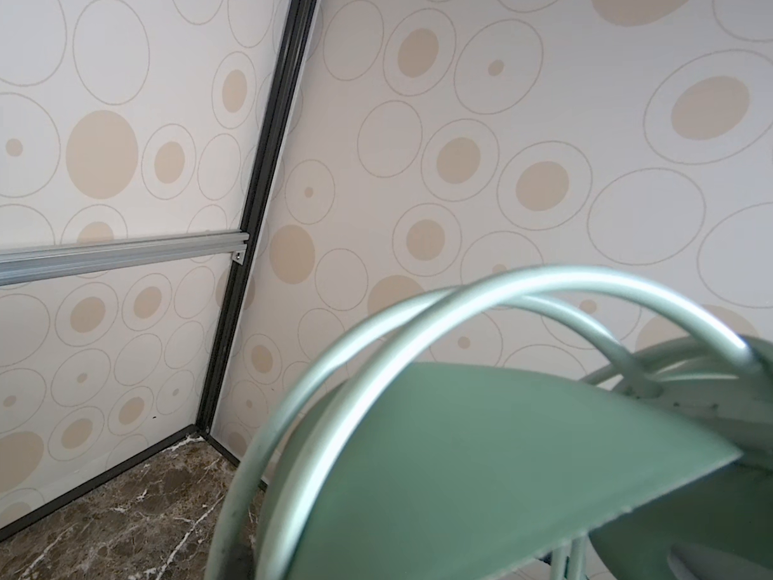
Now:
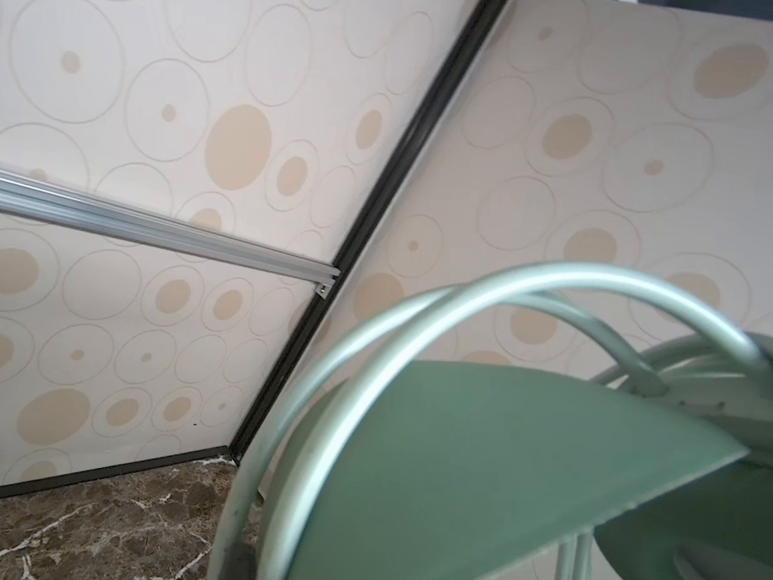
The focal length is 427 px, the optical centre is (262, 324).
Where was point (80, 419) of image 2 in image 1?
[36, 455]
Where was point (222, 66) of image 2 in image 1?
[55, 83]
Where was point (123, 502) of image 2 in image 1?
[102, 513]
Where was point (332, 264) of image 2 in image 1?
[240, 230]
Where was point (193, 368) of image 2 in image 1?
[133, 370]
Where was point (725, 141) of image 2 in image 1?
[548, 29]
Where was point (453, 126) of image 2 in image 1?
[317, 63]
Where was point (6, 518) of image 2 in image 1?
out of view
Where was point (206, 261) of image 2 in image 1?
[110, 271]
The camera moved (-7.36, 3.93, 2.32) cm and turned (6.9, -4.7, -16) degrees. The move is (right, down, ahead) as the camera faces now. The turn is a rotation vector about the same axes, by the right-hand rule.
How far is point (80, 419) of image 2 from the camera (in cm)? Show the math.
In image 1: (36, 455)
Lens distortion: small, but non-square pixels can throw off triangulation
Estimated depth: about 67.9 cm
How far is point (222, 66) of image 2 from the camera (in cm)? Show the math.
In image 1: (55, 83)
Lens distortion: small, but non-square pixels can throw off triangulation
Estimated depth: about 49.6 cm
